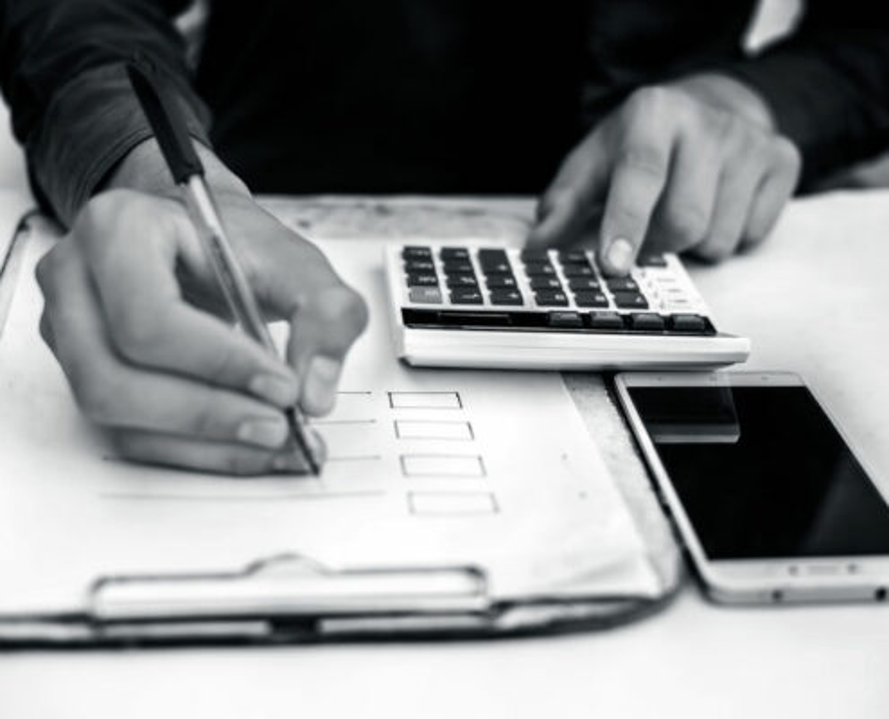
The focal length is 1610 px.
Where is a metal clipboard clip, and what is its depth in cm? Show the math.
Location: (290, 594)
Endpoints: (92, 597), (487, 586)
Size in the image = sqrt((487 - 92)^2 + (597 - 586)^2) = 395 px
True size ≈ 11.6 cm
Distance = focal length * true size / size in the image = 1610 * 11.6 / 395 = 47.3 cm
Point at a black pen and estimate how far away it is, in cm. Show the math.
Location: (207, 225)
Endpoints: (139, 60), (318, 473)
Size in the image = sqrt((318 - 139)^2 + (473 - 60)^2) = 450 px
True size ≈ 15.1 cm
Distance = focal length * true size / size in the image = 1610 * 15.1 / 450 = 54.0 cm
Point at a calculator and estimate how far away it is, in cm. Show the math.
Location: (548, 311)
Endpoints: (390, 297), (749, 344)
Size in the image = sqrt((749 - 390)^2 + (344 - 297)^2) = 362 px
True size ≈ 13.9 cm
Distance = focal length * true size / size in the image = 1610 * 13.9 / 362 = 61.8 cm
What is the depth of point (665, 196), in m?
0.70
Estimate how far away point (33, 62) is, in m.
0.71
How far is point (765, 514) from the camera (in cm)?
52.1
